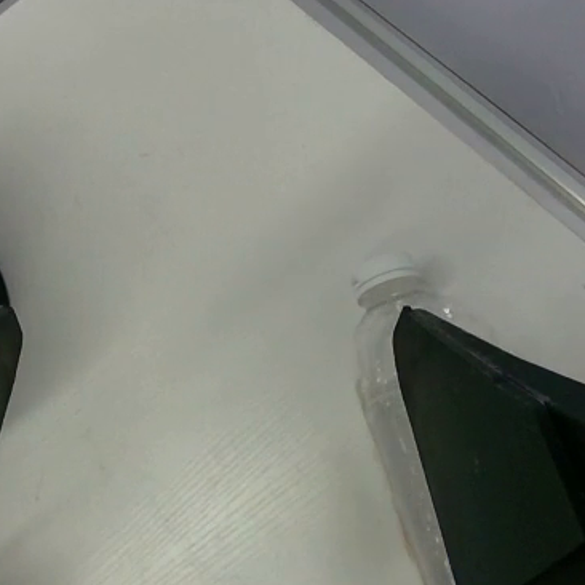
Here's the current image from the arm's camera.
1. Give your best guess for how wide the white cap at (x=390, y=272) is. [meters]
The white cap at (x=390, y=272): about 0.023 m.
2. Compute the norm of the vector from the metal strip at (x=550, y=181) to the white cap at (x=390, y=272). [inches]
Approximately 6.1 in.
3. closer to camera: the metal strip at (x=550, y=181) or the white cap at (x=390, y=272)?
It's the white cap.
